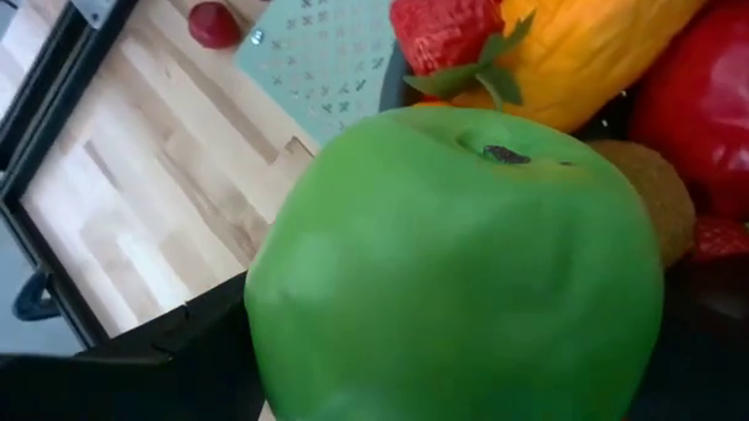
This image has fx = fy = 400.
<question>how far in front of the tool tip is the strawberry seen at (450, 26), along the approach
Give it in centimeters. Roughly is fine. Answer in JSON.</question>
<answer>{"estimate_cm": 2}</answer>
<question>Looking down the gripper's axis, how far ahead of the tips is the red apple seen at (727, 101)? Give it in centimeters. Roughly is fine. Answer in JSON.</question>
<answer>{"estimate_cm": 2}</answer>
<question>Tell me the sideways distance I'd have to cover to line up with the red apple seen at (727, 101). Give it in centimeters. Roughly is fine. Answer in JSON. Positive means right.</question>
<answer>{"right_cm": 9}</answer>
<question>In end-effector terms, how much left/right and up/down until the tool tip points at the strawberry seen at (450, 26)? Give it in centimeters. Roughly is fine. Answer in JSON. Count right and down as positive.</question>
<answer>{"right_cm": 0, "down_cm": -6}</answer>
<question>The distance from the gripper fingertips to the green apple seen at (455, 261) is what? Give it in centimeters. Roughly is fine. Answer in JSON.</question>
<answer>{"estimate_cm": 5}</answer>
